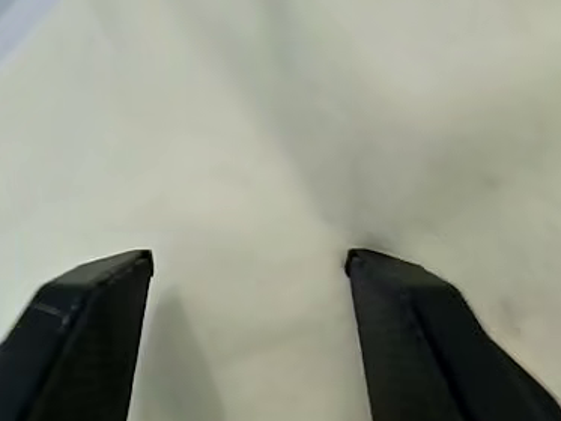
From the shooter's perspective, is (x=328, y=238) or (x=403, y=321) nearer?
(x=403, y=321)

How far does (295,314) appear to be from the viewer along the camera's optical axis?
96mm

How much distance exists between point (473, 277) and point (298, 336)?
35mm

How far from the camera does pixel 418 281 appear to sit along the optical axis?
0.08m

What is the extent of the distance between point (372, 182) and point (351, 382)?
4.1 centimetres

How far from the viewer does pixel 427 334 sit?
6.4 cm

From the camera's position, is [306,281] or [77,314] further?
[306,281]

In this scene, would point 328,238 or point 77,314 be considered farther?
point 328,238

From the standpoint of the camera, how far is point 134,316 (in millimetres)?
85

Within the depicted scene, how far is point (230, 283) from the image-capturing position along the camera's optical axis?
104mm

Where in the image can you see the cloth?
[271, 118]

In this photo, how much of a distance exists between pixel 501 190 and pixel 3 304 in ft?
0.45

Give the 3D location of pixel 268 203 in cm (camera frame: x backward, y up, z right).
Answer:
(-10.8, 0.2, -0.3)

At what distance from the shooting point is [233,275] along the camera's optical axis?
0.344 ft

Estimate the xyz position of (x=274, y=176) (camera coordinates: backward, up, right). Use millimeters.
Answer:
(-110, 8, -2)

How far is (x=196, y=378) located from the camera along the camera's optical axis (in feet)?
0.32

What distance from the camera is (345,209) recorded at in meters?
0.10

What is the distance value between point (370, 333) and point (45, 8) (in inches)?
8.46
